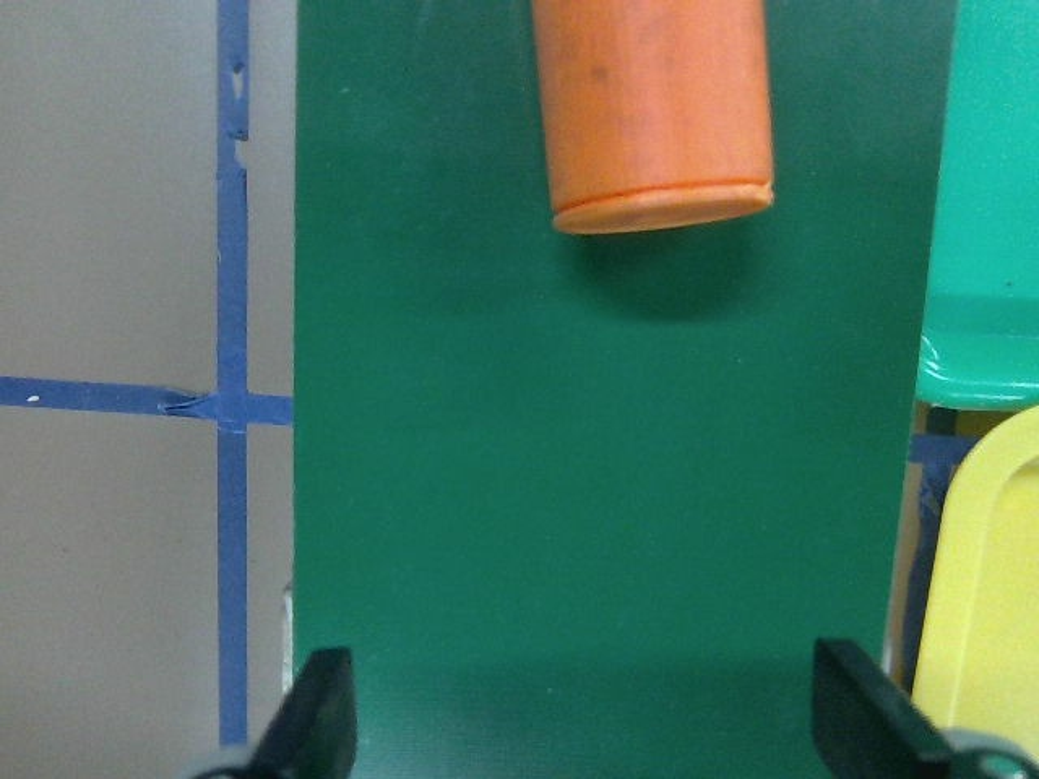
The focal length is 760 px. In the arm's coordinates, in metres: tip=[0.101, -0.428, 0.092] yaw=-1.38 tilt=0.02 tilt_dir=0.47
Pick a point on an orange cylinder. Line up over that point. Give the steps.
Orange cylinder: at (655, 85)
Where the gripper would land: (571, 611)
Gap right in the image ~ 0.015 m
Gap up in the image ~ 0.114 m
Image right, in the arm's axes = (cos(yaw), sin(yaw)) = (cos(-1.38), sin(-1.38)) = (0.190, -0.982)
Image up, in the arm's axes = (-sin(yaw), cos(yaw)) = (0.982, 0.190)
Move = gap right * image right + gap up * image up = 0.015 * (0.190, -0.982) + 0.114 * (0.982, 0.190) = (0.115, 0.007) m
New position = tip + move = (0.101, -0.428) + (0.115, 0.007) = (0.216, -0.421) m
Distance to move = sqrt(0.115**2 + 0.007**2) = 0.115 m
Lined up already (within 0.02 m)? 0.115 >= 0.02, so no
